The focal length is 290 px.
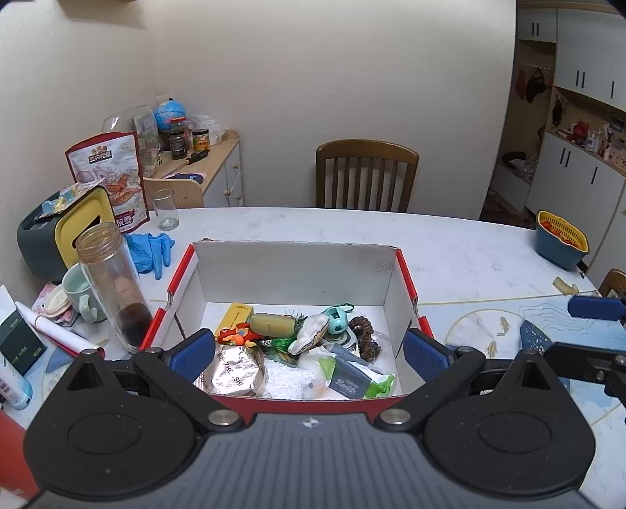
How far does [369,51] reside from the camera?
3.141ft

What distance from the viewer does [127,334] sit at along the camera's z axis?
31.6cm

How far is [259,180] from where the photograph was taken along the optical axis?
4.236ft

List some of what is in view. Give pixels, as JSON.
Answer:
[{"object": "table", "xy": [313, 235]}]

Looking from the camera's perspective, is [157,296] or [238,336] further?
[157,296]

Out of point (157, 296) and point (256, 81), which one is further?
point (256, 81)

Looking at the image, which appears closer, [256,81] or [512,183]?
[256,81]

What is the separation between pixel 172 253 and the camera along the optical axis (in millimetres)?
531

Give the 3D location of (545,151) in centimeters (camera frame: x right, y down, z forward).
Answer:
(212.3, -98.3, 184.8)

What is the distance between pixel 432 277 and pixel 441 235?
0.546ft

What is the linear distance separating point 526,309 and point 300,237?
0.469 metres

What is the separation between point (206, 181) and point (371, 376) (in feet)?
2.203

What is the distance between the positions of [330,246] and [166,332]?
0.738 ft

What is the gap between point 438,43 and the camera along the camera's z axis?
912 mm

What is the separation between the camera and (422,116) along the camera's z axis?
1127 millimetres

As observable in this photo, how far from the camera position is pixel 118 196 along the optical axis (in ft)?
1.742

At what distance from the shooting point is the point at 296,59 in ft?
3.195

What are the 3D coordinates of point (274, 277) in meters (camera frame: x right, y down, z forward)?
(-0.049, 0.023, 0.405)
